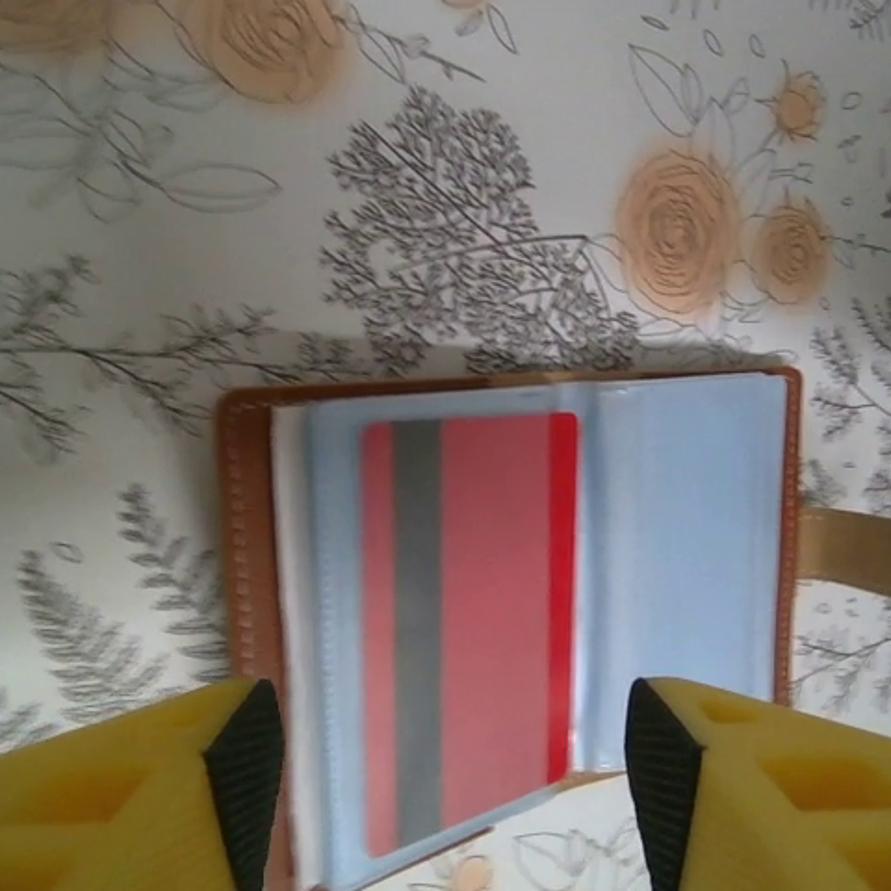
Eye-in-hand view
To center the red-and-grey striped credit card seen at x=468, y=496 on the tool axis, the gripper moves 4 millimeters to the right and 0 millimeters up.
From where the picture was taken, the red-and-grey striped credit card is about 144 millimeters away.
